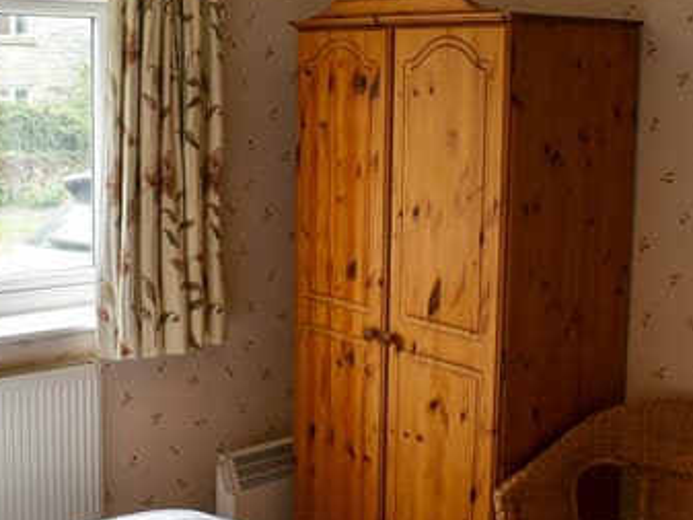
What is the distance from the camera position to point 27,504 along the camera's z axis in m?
3.53

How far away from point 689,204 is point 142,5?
5.89 ft

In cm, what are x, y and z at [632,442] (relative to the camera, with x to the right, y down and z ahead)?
(84, 54, 342)

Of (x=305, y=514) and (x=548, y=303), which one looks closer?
(x=548, y=303)

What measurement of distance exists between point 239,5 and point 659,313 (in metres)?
1.74

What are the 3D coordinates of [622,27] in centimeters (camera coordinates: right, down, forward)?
(82, -69, 336)

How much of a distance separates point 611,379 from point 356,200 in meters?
0.97

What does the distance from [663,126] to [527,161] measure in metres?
0.53

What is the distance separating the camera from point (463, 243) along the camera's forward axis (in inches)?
128

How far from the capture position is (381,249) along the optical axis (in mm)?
3502

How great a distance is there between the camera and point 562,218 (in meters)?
3.30

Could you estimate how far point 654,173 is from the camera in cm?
347

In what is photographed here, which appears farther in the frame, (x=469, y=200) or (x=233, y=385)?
(x=233, y=385)

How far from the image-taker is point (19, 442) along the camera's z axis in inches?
137

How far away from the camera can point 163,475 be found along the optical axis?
12.9 ft

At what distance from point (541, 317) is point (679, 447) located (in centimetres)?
55

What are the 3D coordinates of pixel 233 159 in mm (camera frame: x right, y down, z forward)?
(-406, -362, 3944)

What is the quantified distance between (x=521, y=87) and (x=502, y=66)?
0.27 ft

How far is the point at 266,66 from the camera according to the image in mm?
3986

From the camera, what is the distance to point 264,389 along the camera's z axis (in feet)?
13.7
